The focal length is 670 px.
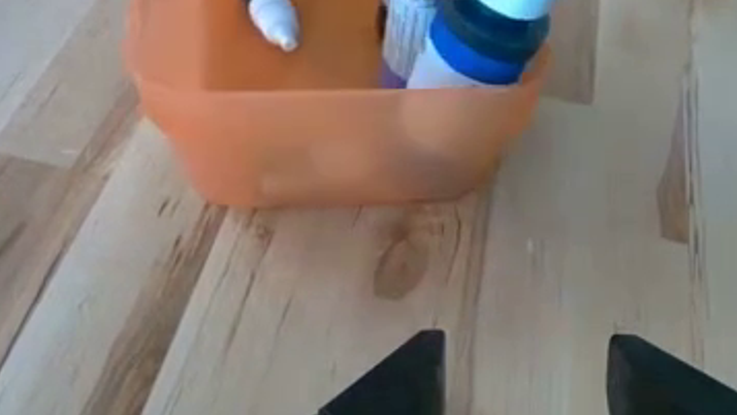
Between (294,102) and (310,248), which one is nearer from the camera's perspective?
(294,102)

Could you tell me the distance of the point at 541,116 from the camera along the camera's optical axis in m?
0.29

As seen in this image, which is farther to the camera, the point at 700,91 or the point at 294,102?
the point at 700,91

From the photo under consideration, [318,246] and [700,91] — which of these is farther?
[700,91]

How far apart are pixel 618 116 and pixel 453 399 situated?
0.507 ft

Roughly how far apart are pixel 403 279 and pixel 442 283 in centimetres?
1.4

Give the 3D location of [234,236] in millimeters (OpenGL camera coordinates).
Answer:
(-46, -11, -247)

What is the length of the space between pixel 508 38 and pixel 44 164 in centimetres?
17.1

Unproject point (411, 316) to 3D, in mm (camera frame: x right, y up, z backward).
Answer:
(15, -38, -231)

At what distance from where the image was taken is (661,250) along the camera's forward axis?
0.25 meters

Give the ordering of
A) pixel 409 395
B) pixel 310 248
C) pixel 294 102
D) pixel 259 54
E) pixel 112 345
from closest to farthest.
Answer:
1. pixel 409 395
2. pixel 294 102
3. pixel 112 345
4. pixel 310 248
5. pixel 259 54

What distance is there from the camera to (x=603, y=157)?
27.7 cm

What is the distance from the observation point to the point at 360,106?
8.09 inches

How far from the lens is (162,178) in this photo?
0.853ft

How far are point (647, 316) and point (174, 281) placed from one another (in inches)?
6.60

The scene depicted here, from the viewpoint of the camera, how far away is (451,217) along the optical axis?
0.838ft

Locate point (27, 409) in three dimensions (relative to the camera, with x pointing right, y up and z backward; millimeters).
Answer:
(-99, -60, -210)

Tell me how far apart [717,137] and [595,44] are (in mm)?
74

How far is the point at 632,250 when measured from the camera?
0.25 m

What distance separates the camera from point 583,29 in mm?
323

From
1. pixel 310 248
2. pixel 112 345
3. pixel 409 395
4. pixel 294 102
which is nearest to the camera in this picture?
pixel 409 395

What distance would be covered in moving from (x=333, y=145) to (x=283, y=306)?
5.7 cm

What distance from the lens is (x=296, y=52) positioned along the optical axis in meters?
0.30
